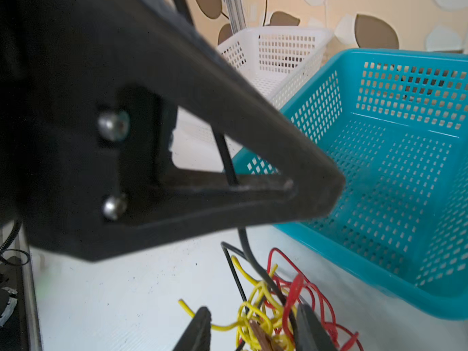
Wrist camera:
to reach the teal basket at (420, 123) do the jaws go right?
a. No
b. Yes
b

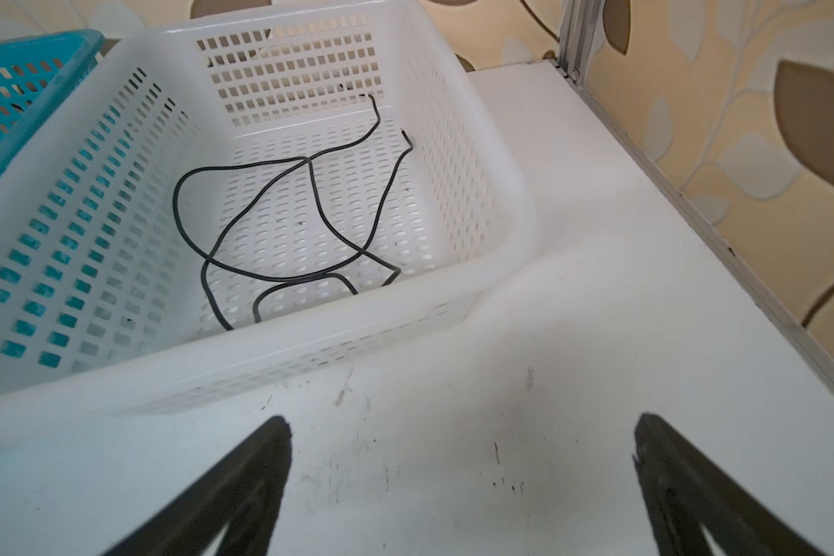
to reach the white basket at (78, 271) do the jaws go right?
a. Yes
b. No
b

